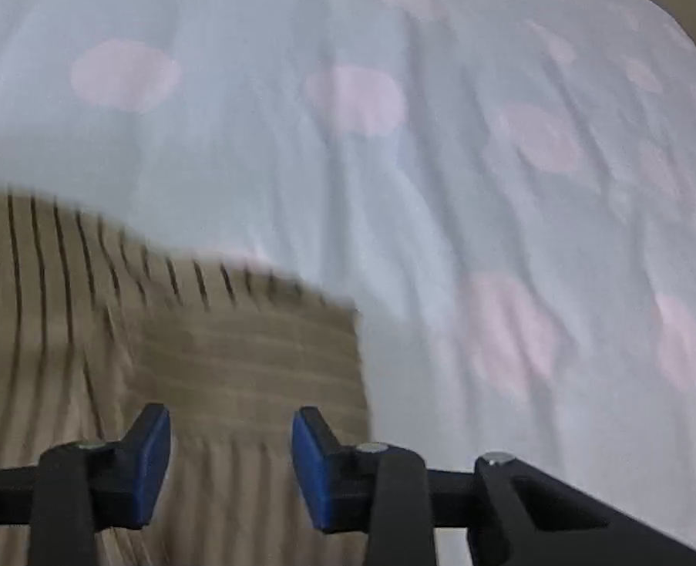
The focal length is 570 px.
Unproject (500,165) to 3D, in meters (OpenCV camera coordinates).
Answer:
(0.103, -0.077, 0.373)

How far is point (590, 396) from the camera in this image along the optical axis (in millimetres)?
297

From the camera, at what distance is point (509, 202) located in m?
0.355

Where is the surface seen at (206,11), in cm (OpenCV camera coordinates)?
(-9.5, -19.6, 37.9)

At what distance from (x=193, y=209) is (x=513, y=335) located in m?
0.176

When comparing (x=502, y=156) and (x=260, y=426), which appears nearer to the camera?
(x=260, y=426)

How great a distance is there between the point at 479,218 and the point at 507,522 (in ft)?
0.917

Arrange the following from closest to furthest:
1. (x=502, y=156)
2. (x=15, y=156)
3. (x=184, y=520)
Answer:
(x=184, y=520) → (x=15, y=156) → (x=502, y=156)

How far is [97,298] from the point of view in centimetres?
22.7

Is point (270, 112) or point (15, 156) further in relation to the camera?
point (270, 112)

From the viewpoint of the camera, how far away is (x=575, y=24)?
0.574 m

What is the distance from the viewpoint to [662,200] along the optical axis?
0.429m

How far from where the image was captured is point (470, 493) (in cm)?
9.1

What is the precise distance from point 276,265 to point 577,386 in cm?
17.4

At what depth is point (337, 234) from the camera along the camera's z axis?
29.7 cm

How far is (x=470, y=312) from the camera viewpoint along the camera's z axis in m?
0.297

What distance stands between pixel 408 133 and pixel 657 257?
205 mm

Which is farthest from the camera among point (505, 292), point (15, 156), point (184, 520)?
point (505, 292)

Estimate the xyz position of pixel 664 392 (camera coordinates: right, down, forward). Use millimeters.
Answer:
(199, 65, 318)

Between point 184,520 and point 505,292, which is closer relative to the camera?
point 184,520

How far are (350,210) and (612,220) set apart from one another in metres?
0.204

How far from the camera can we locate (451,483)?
0.305 feet

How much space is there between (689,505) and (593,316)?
0.427ft
